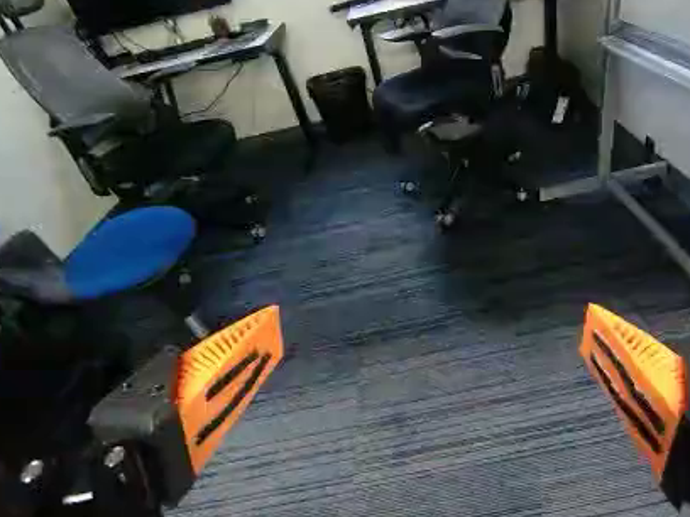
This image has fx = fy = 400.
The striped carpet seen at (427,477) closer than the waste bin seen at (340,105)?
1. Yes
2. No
1
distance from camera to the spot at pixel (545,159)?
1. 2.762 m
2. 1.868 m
2
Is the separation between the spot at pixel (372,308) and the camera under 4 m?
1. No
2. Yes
2
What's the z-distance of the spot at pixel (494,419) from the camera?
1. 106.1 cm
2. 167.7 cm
1
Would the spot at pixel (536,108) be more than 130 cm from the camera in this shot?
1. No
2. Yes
2
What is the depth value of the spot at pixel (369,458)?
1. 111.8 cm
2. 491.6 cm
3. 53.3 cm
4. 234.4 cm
1
